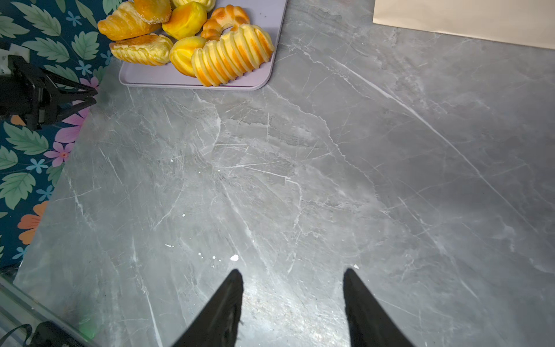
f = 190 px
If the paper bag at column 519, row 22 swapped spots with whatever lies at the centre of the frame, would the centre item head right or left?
Right
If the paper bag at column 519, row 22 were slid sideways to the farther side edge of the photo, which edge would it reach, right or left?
Left
